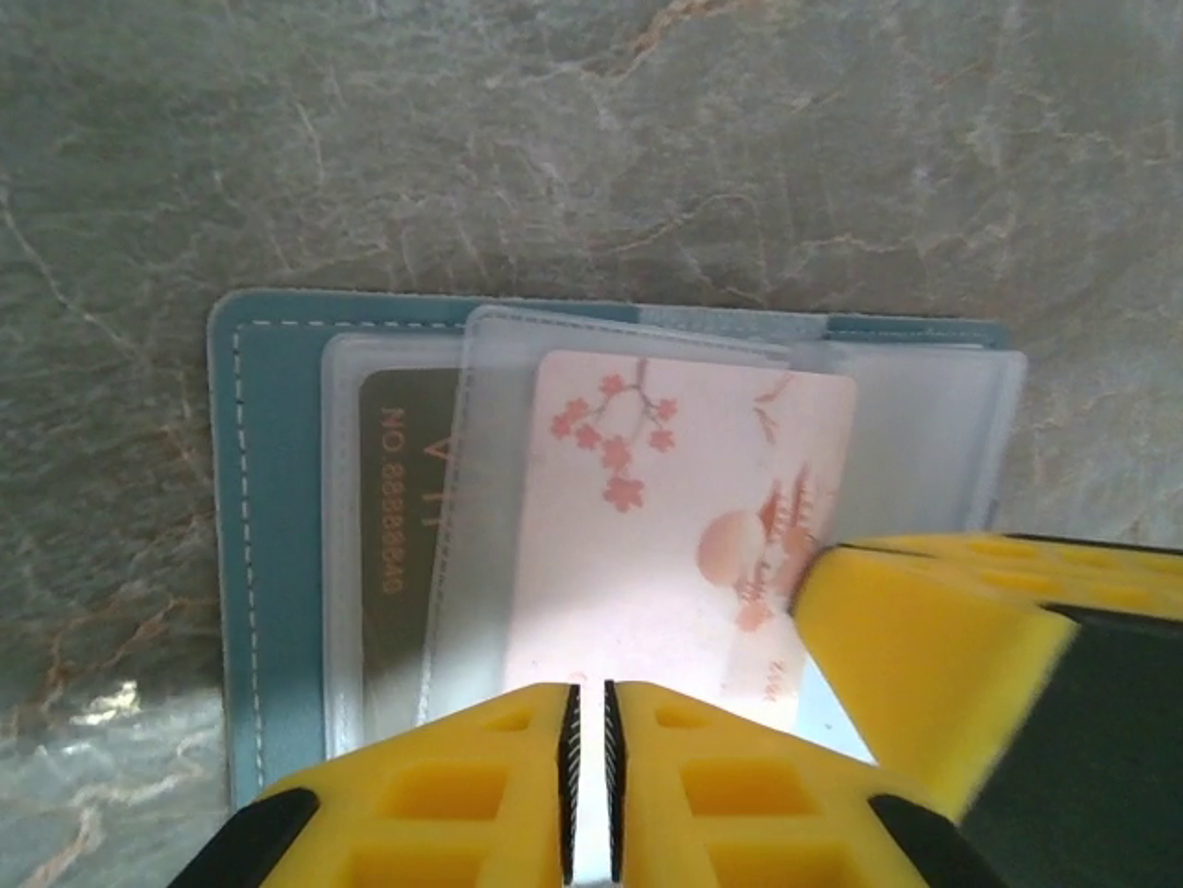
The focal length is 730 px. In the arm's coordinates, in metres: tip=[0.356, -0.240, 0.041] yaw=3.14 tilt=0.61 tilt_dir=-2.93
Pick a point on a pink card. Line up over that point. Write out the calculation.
Pink card: pixel (666, 537)
Going straight down, the gripper lands at: (518, 642)
Error right in the image ≈ 0.025 m
Error up in the image ≈ 0.011 m
Image right, in the arm's axes = (cos(yaw), sin(yaw)) = (cos(3.14), sin(3.14)) = (-1.000, 0.002)
Image up, in the arm's axes = (-sin(yaw), cos(yaw)) = (-0.002, -1.000)
Move = error right × image right + error up × image up = 0.025 × (-1.000, 0.002) + 0.011 × (-0.002, -1.000) = (-0.025, -0.011) m
Goal = tip + move = (0.356, -0.240) + (-0.025, -0.011) = (0.331, -0.251) m
Length of the move = √((-0.025)² + (-0.011)²) = 0.027 m
Lined up before the move (within 0.02 m)? 0.027 ≥ 0.02, so no
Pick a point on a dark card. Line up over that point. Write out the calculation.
Dark card: pixel (398, 537)
Going straight down, the gripper lands at: (518, 642)
Error right in the image ≈ -0.015 m
Error up in the image ≈ 0.019 m
Image right, in the arm's axes = (cos(yaw), sin(yaw)) = (cos(3.14), sin(3.14)) = (-1.000, 0.002)
Image up, in the arm's axes = (-sin(yaw), cos(yaw)) = (-0.002, -1.000)
Move = error right × image right + error up × image up = -0.015 × (-1.000, 0.002) + 0.019 × (-0.002, -1.000) = (0.015, -0.019) m
Goal = tip + move = (0.356, -0.240) + (0.015, -0.019) = (0.371, -0.259) m
Length of the move = √(0.015² + (-0.019)²) = 0.024 m
Lined up before the move (within 0.02 m)? 0.024 ≥ 0.02, so no
